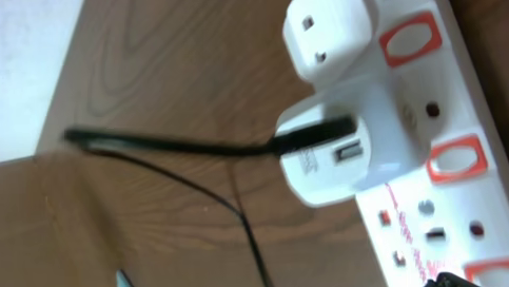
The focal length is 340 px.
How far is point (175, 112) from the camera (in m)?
0.348
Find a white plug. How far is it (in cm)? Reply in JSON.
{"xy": [328, 30], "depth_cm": 16.1}
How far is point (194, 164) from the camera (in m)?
0.348
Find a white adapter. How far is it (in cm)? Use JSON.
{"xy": [349, 165], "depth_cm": 14.0}
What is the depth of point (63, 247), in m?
1.139
